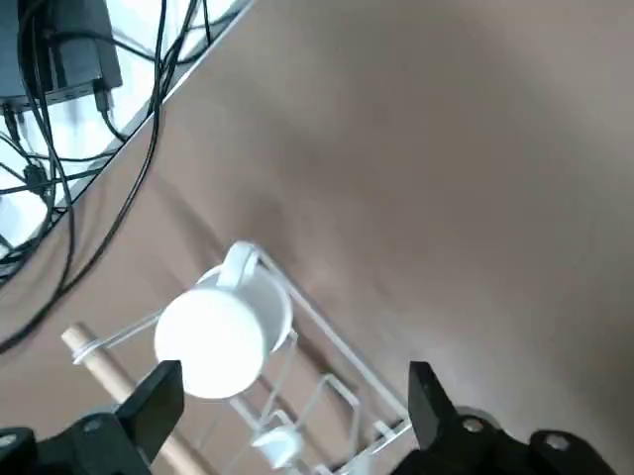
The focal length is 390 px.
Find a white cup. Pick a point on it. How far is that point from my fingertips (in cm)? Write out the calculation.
Where the fingertips would meet: pixel (298, 367), depth ≈ 15.6 cm
White cup: pixel (223, 327), depth ≈ 21.8 cm
Ahead = object depth − fingertip depth = 21.8 − 15.6 = 6.2 cm
Right of the fingertips ≈ -4.6 cm
Down from the fingertips ≈ -0.3 cm
Total distance = √(ahead² + right² + down²) = √(6.2² + (-4.6)² + (-0.3)²) = 7.7 cm
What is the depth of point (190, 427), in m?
0.419
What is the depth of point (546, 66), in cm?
31.6
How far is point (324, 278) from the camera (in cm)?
37.3
